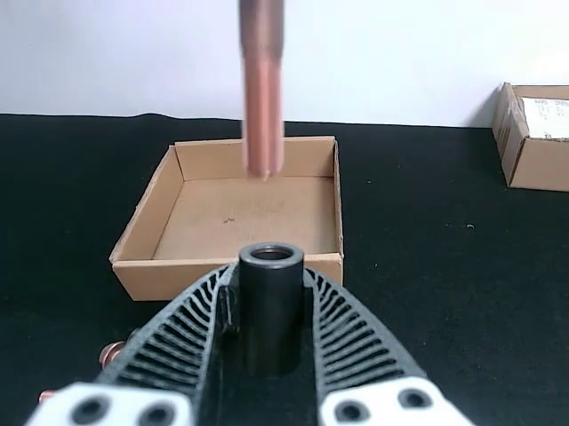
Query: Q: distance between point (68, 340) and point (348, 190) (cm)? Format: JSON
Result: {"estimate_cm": 26.1}
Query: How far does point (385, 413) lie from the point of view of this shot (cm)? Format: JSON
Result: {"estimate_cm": 7.3}
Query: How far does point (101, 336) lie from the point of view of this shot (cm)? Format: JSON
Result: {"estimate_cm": 29.2}
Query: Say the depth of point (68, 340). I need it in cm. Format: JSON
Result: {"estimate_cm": 29.4}
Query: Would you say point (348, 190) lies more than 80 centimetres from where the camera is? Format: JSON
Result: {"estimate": false}
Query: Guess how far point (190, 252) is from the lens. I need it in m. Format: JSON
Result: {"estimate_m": 0.336}
